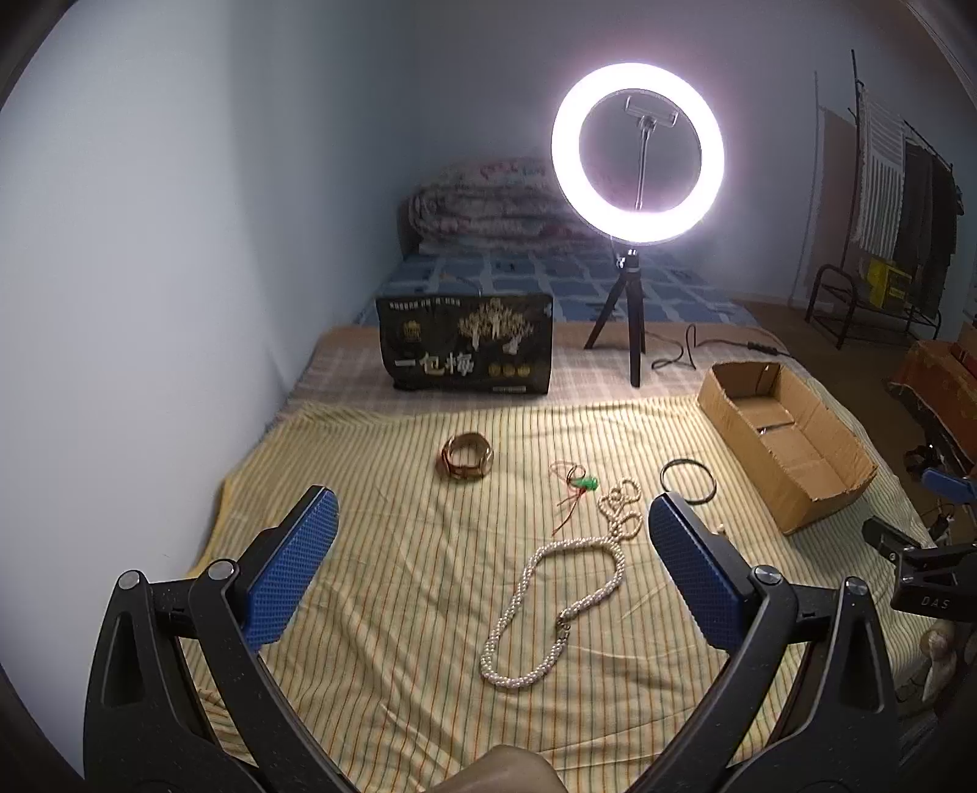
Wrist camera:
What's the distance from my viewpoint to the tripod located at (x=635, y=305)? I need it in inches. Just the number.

20.9

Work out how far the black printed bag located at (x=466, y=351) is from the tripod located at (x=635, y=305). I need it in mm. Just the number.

263

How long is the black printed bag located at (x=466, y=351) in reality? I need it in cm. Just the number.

23.8

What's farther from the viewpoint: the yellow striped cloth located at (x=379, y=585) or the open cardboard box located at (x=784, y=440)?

open cardboard box

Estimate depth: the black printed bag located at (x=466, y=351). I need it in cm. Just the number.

51.3

